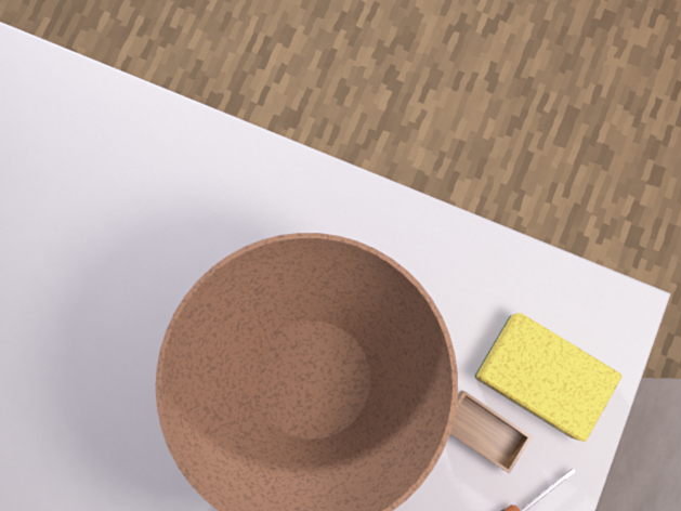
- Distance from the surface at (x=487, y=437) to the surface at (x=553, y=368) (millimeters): 85
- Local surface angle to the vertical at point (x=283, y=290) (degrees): 30
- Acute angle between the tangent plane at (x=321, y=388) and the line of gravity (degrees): 90
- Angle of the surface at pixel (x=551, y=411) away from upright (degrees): 88
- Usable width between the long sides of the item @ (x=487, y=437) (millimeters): 32
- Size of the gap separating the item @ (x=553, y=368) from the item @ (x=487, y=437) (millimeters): 16
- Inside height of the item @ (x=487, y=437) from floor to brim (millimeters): 20
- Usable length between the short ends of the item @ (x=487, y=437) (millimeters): 64
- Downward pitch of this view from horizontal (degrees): 81
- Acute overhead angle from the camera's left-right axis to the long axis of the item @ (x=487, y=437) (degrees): 34
